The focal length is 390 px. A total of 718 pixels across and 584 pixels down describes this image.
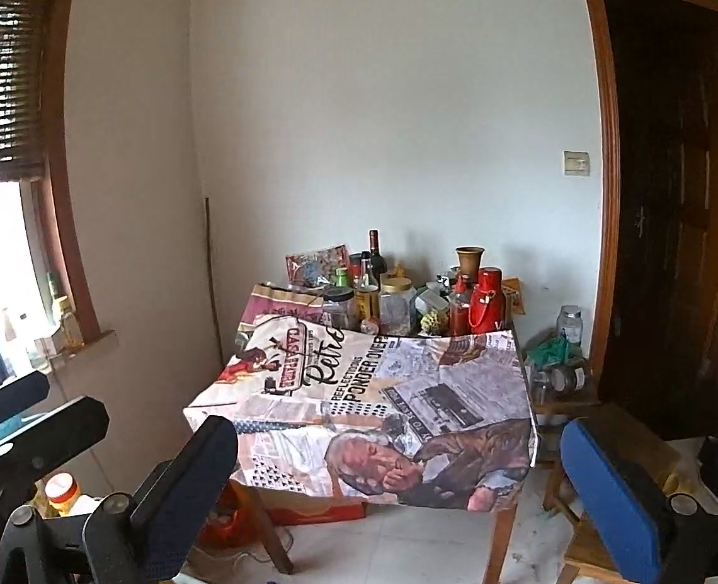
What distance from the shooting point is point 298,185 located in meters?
1.345

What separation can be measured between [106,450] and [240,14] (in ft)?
5.211

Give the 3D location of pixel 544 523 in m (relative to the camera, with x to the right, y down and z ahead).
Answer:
(0.638, 0.813, 1.071)

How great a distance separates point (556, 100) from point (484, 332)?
790mm

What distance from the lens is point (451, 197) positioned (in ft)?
4.019

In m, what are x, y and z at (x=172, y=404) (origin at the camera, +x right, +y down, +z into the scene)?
(-0.699, 0.402, 1.273)

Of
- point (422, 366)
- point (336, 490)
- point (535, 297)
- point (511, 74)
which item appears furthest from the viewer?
point (535, 297)

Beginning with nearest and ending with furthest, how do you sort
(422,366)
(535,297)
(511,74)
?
(422,366) → (511,74) → (535,297)

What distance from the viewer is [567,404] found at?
3.526 ft

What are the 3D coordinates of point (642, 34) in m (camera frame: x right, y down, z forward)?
(1.348, -1.324, 1.213)

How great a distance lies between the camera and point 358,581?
984 mm

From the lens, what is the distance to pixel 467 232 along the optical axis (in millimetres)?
1246

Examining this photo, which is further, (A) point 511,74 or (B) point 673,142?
(B) point 673,142

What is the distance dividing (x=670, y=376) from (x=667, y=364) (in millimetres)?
70

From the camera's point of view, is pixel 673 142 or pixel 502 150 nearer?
pixel 502 150

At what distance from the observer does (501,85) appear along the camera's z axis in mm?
1058

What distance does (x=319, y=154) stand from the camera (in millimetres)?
1293

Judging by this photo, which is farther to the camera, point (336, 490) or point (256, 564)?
point (256, 564)

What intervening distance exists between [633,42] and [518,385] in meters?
2.013

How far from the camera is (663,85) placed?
132.3 centimetres

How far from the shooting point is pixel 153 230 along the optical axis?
1.214 metres

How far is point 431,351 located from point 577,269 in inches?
25.23

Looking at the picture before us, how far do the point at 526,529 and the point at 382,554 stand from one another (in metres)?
0.507
